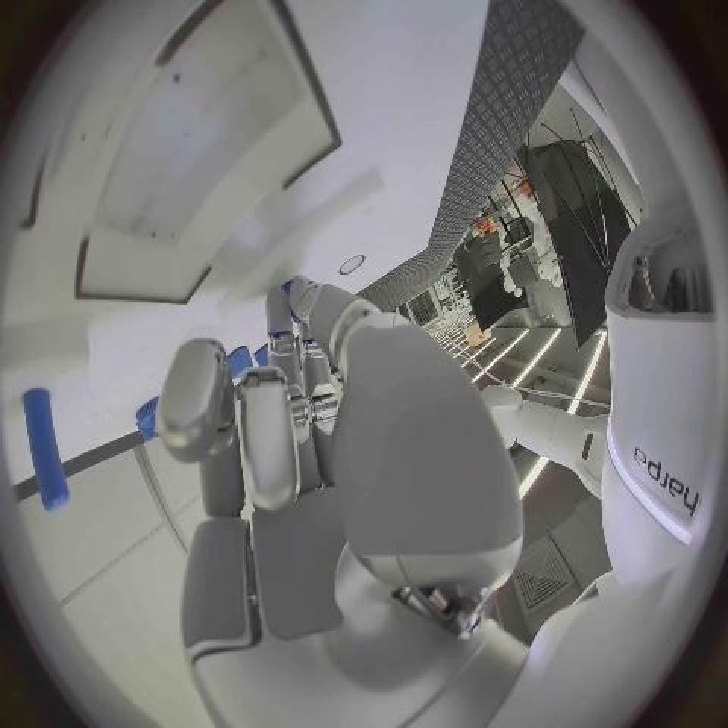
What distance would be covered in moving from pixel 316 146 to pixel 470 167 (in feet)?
0.438

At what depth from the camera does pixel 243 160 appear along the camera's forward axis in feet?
0.109

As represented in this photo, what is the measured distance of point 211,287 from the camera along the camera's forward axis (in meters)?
0.083

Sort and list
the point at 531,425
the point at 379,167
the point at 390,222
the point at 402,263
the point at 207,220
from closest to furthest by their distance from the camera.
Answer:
the point at 207,220
the point at 379,167
the point at 390,222
the point at 402,263
the point at 531,425

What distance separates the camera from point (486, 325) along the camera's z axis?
288.4 cm

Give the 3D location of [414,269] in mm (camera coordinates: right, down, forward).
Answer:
(88, -116, 294)

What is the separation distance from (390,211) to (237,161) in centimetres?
10.3

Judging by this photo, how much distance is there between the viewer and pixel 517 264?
1.857 metres

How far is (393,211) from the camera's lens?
116 millimetres

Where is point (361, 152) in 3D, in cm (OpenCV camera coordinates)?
(0.2, -6.6, 6.4)

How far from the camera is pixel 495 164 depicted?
10.8 centimetres

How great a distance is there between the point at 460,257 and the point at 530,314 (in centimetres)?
238.0

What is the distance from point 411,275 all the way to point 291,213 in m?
0.279

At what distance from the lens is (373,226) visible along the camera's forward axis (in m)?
0.120

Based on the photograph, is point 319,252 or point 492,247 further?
point 492,247

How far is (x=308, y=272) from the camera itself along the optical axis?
0.125 meters

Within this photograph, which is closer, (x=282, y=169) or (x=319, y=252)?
(x=282, y=169)

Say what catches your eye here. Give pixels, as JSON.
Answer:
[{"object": "peg", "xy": [46, 469]}]
